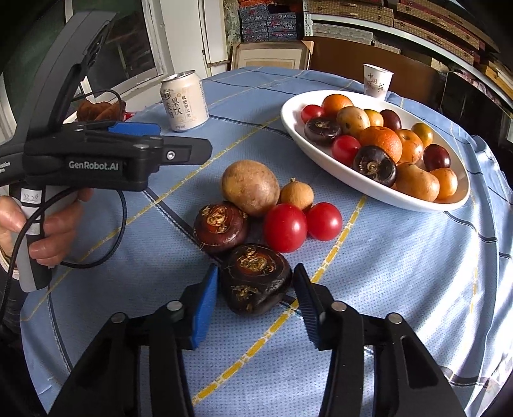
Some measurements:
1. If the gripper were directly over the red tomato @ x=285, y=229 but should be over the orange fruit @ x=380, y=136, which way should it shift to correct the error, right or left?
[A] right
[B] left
A
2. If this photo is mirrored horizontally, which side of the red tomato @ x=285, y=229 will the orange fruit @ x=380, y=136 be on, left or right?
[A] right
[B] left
B
